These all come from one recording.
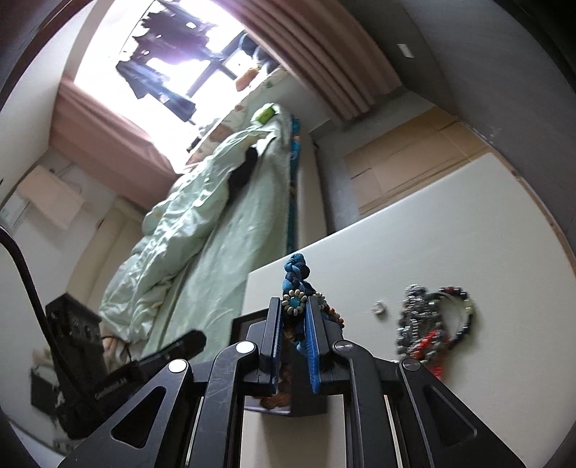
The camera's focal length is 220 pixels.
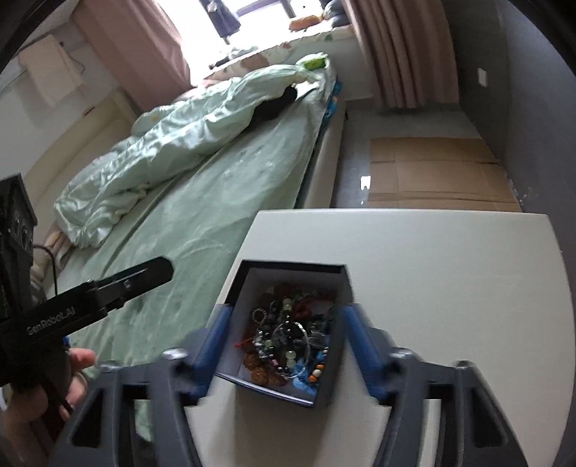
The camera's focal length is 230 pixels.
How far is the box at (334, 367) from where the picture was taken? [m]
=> The depth of the box at (334, 367) is 0.158 m.
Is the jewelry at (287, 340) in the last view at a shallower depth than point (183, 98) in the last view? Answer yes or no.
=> yes
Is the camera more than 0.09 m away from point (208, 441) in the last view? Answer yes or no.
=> yes
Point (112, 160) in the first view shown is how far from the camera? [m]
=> Point (112, 160) in the first view shown sits 1.448 m from the camera.
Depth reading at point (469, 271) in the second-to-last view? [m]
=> The distance between the lens and point (469, 271) in the second-to-last view is 0.152 m.
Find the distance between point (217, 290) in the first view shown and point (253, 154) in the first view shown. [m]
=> The 3D distance between point (217, 290) in the first view shown and point (253, 154) in the first view shown comes to 0.518 m.
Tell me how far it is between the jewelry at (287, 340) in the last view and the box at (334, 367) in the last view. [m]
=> From the jewelry at (287, 340) in the last view to the box at (334, 367) in the last view it is 0.047 m.
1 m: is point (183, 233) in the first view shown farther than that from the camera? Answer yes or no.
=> no
